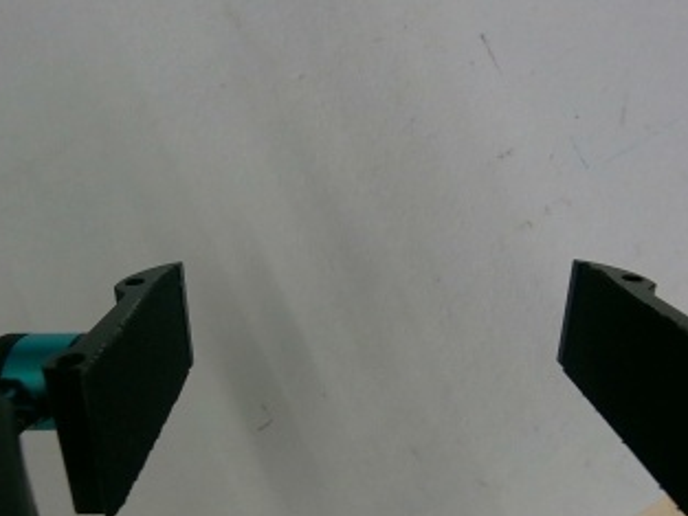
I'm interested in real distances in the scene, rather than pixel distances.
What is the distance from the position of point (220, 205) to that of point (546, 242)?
0.401 feet

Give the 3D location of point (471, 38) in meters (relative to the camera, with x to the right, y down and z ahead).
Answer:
(0.049, -0.084, 0.184)

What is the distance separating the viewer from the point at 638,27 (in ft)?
0.651

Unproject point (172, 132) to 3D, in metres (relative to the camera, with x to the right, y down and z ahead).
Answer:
(-0.059, -0.043, 0.162)

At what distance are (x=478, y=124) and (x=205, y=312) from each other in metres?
0.122

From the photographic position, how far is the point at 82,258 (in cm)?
15.4

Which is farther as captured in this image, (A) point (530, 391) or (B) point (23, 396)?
(A) point (530, 391)

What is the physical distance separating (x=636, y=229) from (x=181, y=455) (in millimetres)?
190

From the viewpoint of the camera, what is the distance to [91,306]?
0.505ft

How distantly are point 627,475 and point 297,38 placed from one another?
205 millimetres

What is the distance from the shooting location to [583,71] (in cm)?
19.3

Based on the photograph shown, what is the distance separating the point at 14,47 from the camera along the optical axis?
0.499 ft

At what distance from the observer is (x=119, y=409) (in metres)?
0.072

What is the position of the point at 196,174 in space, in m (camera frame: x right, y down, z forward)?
(-0.051, -0.029, 0.162)

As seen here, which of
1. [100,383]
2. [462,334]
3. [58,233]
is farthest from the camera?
[462,334]

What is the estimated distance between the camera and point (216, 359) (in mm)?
160

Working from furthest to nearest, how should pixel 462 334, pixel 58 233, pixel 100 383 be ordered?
pixel 462 334, pixel 58 233, pixel 100 383

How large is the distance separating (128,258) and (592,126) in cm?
18.1

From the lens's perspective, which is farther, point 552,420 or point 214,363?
point 552,420

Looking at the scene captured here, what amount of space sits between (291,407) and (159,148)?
100 mm

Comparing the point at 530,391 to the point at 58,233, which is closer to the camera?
the point at 58,233

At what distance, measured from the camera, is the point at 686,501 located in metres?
0.072

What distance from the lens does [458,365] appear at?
17.6cm
